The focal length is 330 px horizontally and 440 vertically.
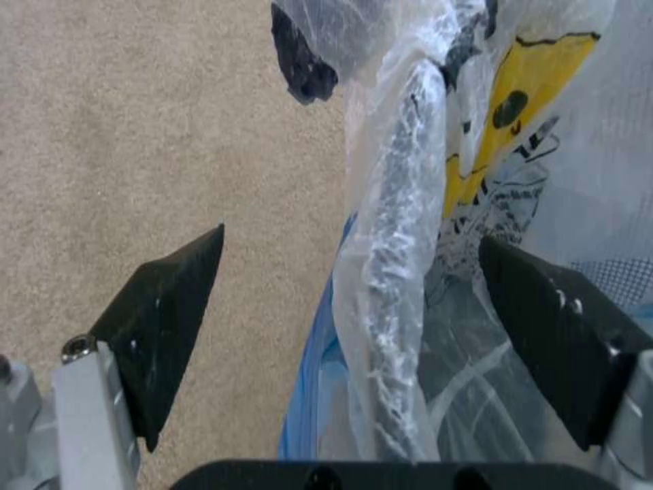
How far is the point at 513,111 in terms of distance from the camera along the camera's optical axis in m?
0.155

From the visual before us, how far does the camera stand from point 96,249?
34.5cm

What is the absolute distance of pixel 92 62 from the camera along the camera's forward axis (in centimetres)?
39.1

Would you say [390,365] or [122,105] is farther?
[122,105]

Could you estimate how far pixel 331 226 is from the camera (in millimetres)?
362

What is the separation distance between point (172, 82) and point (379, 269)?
0.388 meters

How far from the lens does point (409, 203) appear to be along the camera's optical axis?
0.315ft

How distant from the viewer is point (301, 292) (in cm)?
34.5

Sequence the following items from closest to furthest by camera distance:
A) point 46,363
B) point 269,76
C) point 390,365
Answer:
1. point 390,365
2. point 46,363
3. point 269,76

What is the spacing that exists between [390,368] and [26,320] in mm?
396

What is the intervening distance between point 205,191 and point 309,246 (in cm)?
12.4

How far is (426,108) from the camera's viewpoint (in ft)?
0.322

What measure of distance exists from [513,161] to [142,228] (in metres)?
0.347

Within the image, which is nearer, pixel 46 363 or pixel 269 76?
pixel 46 363

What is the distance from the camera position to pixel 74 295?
334 millimetres

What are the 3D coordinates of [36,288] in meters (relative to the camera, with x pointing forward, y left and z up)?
(0.333, 0.295, -0.032)

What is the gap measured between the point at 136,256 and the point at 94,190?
0.251ft

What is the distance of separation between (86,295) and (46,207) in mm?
91

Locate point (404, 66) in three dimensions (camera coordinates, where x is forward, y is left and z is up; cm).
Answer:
(10.4, -2.5, 4.3)

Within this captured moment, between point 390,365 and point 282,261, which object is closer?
point 390,365

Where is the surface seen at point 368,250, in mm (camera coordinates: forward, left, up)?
(94, -12, -1)

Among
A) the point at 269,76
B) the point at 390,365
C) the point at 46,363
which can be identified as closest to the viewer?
the point at 390,365

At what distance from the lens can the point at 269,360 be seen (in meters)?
0.329
